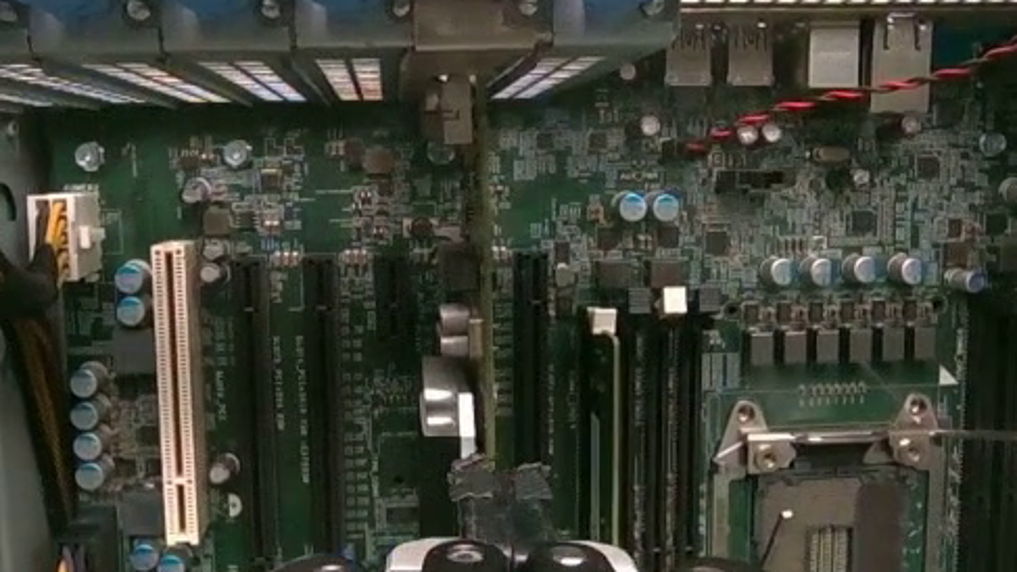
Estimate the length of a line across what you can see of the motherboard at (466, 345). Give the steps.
Real size ≈ 27.7 cm
Edges: (68, 343), (970, 348)
Size in pixels = sqrt((970 - 68)^2 + (348 - 343)^2) = 902 px
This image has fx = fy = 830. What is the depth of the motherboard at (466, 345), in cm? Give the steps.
Distance from the camera = focal length * real size / size in pixels = 830 * 27.7 / 902 = 25.5 cm
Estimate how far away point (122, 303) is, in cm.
23.2
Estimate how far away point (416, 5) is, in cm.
12.9
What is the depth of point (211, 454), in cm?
24.4
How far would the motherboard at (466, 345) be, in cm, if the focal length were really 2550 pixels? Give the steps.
Distance from the camera = focal length * real size / size in pixels = 2550 * 27.7 / 902 = 78.3 cm
